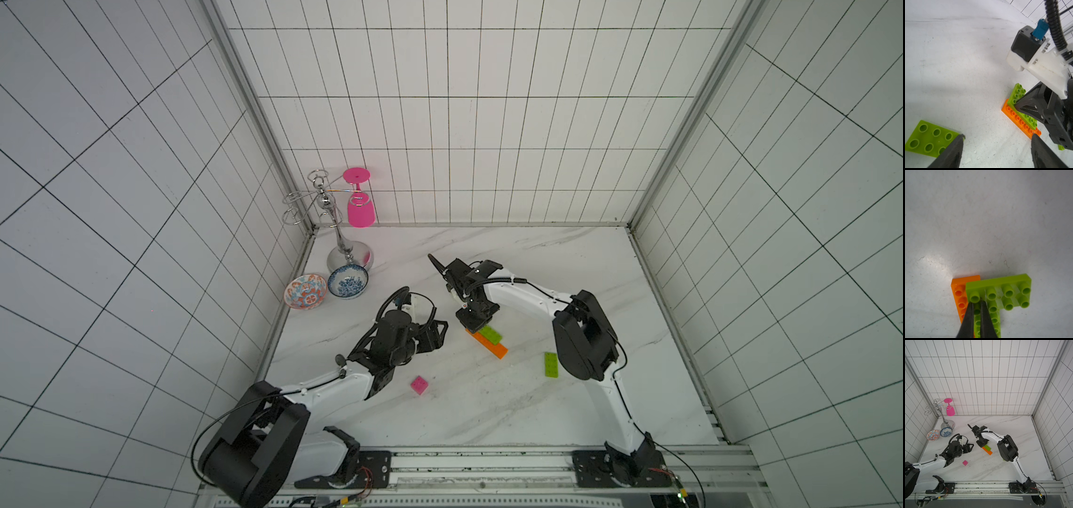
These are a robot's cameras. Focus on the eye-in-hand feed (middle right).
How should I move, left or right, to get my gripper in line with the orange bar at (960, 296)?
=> left
